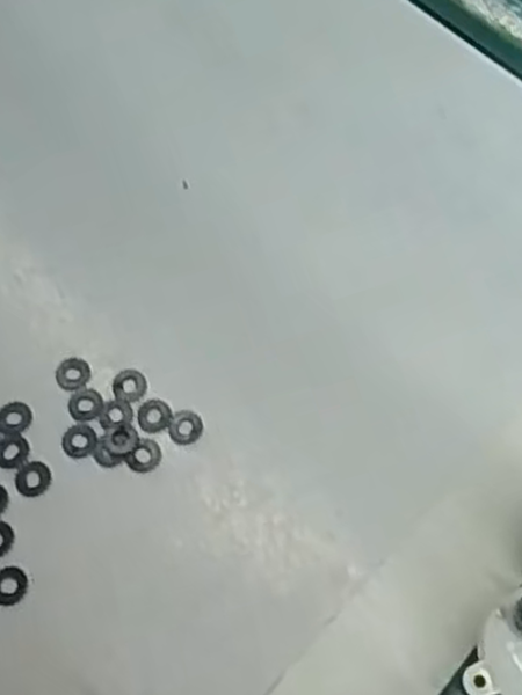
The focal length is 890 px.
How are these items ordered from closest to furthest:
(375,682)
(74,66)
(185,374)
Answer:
1. (375,682)
2. (185,374)
3. (74,66)

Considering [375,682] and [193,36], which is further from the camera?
[193,36]

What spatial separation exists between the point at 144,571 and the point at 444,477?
0.094m

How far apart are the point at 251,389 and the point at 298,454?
0.083 ft

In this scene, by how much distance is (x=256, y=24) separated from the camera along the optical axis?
1.109 ft

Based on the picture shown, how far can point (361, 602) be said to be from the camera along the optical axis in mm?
268

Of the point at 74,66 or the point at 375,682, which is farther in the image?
the point at 74,66

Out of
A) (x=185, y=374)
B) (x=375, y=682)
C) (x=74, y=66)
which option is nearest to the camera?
(x=375, y=682)

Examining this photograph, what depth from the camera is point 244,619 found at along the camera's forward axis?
10.53 inches

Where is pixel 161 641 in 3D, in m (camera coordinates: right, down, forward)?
(-0.028, 0.082, 0.264)

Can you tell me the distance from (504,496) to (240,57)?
0.612ft

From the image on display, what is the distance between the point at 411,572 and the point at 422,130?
6.03 inches

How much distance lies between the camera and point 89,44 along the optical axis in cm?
33.2

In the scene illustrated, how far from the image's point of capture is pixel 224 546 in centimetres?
27.3

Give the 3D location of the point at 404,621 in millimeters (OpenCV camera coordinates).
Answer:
(41, 78, 266)

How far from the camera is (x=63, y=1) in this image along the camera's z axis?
1.112 feet

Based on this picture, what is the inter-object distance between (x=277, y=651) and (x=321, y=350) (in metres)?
0.090

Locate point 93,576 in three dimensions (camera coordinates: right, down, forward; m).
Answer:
(-0.048, 0.065, 0.269)

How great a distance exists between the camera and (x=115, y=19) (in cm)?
33.5

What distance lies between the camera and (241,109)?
12.85 inches

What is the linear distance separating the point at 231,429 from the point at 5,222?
0.362 feet

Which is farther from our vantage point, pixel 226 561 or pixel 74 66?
pixel 74 66

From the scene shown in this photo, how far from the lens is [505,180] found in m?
0.310
